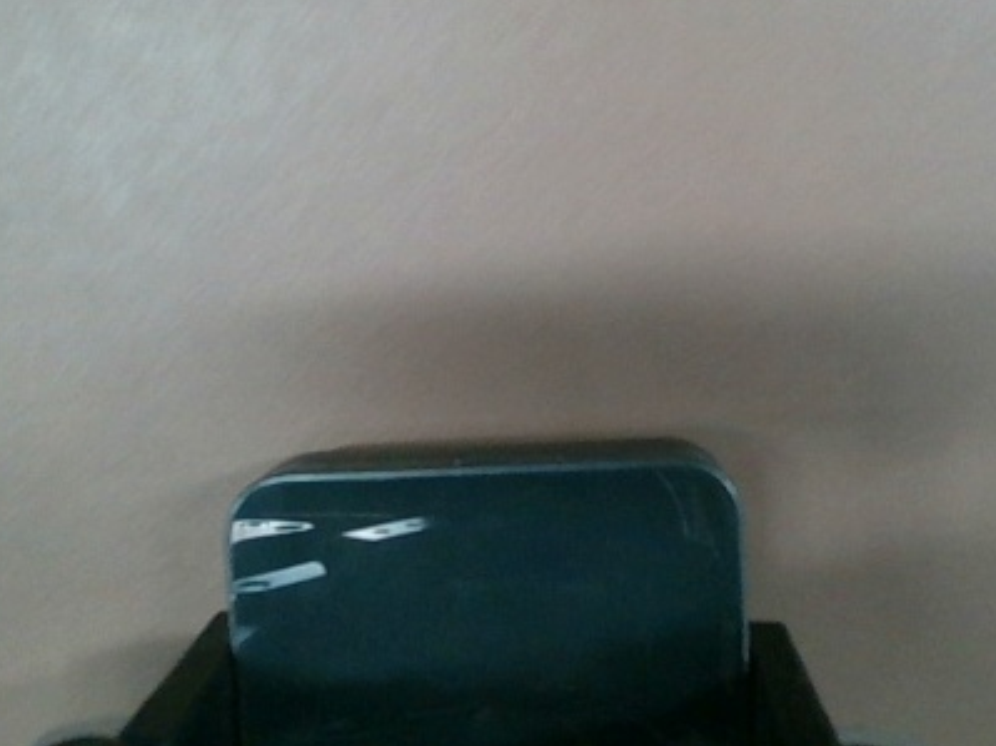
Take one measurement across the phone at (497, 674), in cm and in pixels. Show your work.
Physical size ≈ 7.0 cm
Edge pixels: (239, 681), (746, 668)
Size in the image = √((746 - 239)² + (681 - 668)²) = 507 px
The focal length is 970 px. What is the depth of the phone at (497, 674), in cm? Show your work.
Depth = focal length × physical size / size in the image = 970 × 7.0 / 507 = 13.4 cm
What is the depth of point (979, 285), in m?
0.163
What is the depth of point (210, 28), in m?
0.149
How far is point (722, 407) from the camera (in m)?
0.161
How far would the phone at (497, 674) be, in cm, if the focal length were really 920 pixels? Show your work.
Depth = focal length × physical size / size in the image = 920 × 7.0 / 507 = 12.7 cm
